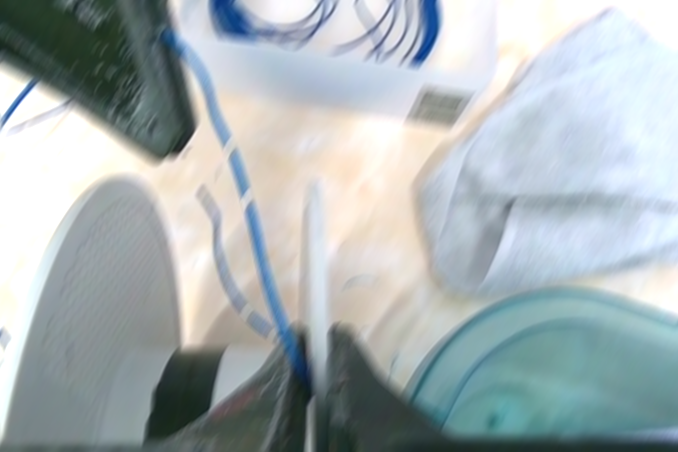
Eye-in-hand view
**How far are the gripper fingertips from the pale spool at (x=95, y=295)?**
64 millimetres

